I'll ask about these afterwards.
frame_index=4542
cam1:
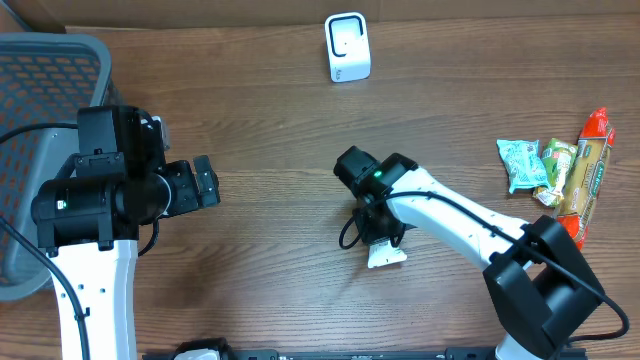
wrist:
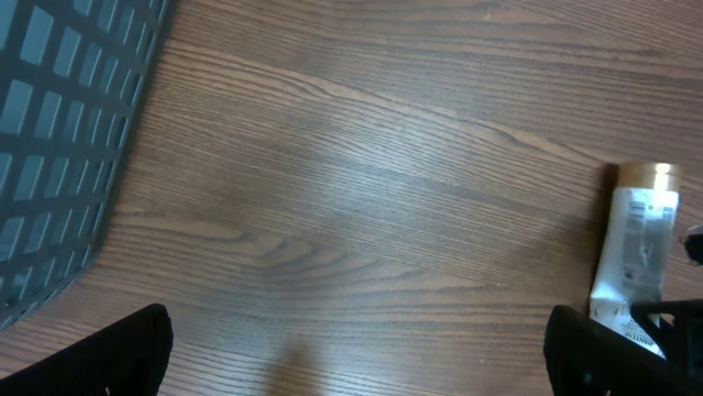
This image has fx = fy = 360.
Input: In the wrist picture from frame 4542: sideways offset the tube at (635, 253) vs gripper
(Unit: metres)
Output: right: 0.276 metres
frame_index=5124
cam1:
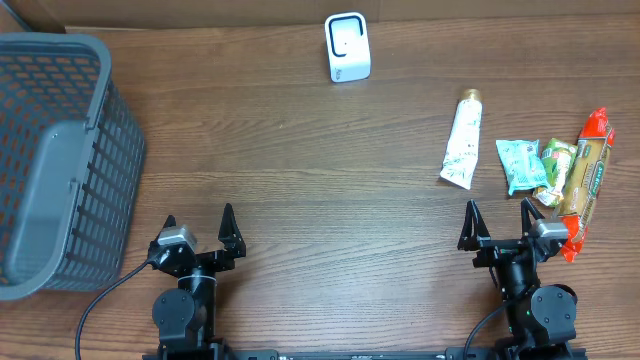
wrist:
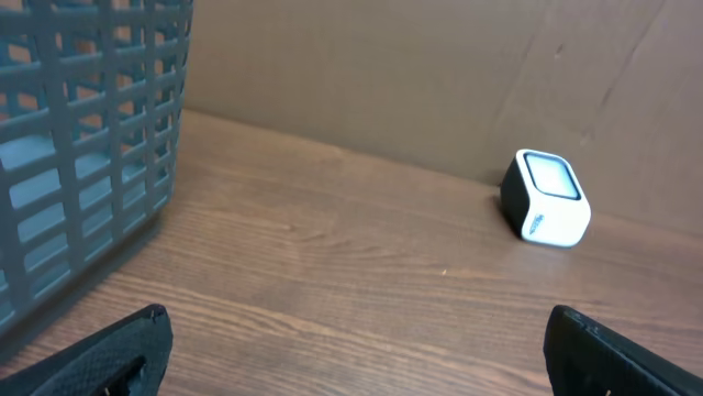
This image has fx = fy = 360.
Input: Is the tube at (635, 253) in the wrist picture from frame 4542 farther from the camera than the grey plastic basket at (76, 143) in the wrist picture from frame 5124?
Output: yes
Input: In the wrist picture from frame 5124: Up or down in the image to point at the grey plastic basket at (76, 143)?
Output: up
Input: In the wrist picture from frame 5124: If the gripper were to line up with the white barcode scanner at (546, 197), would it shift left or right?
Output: right
